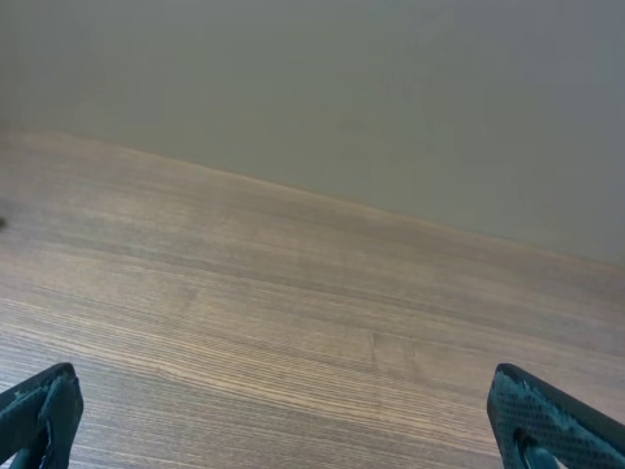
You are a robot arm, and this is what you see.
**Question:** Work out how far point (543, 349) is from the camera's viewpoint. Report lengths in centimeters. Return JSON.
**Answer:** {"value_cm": 42.8}

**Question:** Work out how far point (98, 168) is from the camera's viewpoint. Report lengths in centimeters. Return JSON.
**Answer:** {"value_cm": 51.6}

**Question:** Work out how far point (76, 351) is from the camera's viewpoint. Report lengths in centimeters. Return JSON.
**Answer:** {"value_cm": 28.4}

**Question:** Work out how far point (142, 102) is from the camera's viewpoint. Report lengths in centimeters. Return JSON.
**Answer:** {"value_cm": 55.8}

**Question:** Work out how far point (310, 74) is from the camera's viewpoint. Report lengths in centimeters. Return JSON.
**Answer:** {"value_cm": 53.4}

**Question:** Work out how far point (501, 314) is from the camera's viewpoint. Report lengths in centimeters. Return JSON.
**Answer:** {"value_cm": 46.4}

